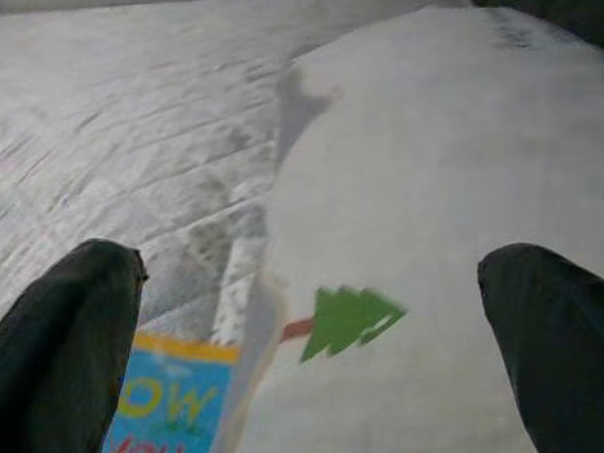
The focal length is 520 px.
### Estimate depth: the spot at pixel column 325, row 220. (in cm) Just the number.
29.3

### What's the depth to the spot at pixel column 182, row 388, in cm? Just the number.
37.3

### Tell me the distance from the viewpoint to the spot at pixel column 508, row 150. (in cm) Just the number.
27.7

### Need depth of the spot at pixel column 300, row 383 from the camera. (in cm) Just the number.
22.1

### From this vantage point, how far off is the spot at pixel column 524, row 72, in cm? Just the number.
33.9

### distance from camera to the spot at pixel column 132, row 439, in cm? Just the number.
34.2

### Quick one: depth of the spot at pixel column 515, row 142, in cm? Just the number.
28.0

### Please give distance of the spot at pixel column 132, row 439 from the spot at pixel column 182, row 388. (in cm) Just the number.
4.8

